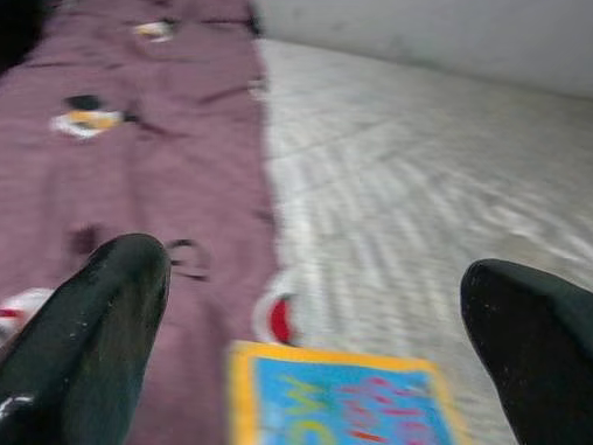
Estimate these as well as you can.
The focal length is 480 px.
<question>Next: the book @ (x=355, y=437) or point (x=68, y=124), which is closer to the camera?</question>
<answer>It's the book @ (x=355, y=437).</answer>
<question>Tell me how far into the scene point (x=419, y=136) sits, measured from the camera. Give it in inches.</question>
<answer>I'd say 36.6 inches.</answer>
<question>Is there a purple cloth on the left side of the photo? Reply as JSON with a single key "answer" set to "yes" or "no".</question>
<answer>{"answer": "yes"}</answer>
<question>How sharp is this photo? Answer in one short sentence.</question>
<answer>The photo is quite blurry, with little fine detail visible.</answer>
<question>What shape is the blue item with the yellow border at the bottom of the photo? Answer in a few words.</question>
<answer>Flat and rectangular</answer>
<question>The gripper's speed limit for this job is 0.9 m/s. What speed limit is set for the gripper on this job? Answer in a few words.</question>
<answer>0.9 m/s</answer>
